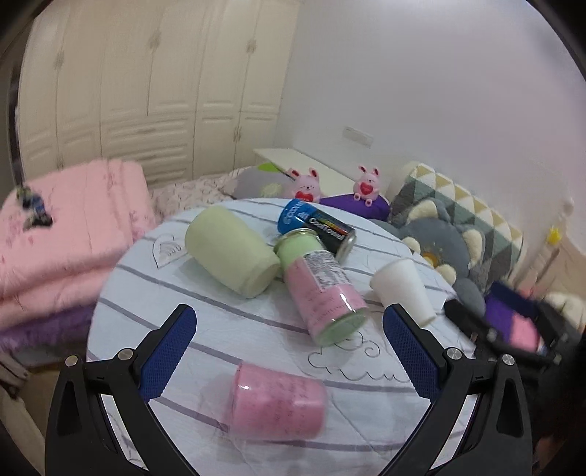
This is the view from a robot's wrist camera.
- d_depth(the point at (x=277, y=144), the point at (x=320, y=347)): 180.3 centimetres
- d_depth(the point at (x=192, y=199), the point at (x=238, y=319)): 100.6 centimetres
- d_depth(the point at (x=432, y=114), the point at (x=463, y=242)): 20.5 centimetres
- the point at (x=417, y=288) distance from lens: 24.3 centimetres
